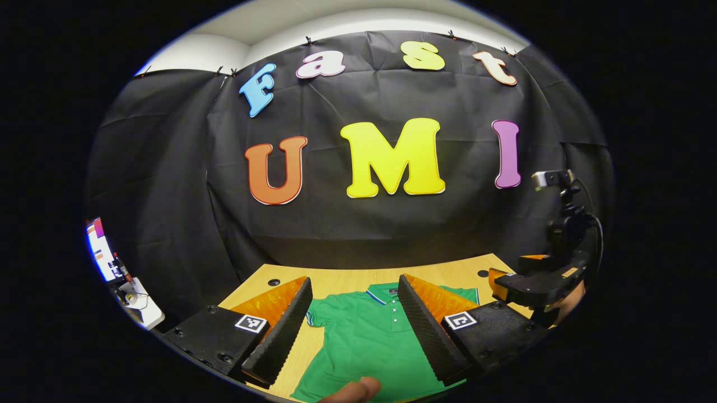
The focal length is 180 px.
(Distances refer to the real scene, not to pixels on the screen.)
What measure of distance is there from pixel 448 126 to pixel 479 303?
64.6 centimetres

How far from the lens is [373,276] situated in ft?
2.006

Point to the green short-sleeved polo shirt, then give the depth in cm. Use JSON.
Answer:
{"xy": [364, 336], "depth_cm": 33.3}

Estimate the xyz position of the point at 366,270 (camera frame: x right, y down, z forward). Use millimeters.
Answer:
(39, 284, 652)

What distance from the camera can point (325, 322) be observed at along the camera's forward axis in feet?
1.283

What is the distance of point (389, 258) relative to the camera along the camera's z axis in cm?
63.8

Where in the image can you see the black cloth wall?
(168, 184)

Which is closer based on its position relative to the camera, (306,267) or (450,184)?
(450,184)

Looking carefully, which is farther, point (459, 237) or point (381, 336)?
point (459, 237)

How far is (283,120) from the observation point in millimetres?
610

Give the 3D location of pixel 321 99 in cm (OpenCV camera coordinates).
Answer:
(-13.4, -46.4, 57.1)

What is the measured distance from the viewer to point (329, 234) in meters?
0.633

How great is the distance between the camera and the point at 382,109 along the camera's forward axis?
534 millimetres

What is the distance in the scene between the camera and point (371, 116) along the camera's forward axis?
54.8cm

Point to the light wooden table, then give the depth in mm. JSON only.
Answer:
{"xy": [335, 278], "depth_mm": 616}

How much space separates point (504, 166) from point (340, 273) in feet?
2.504

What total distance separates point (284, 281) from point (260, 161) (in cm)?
54.9

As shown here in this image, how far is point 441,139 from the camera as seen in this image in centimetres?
51.1

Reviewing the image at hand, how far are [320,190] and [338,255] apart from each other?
0.286m

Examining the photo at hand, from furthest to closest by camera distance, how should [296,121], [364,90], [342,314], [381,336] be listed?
1. [296,121]
2. [364,90]
3. [342,314]
4. [381,336]
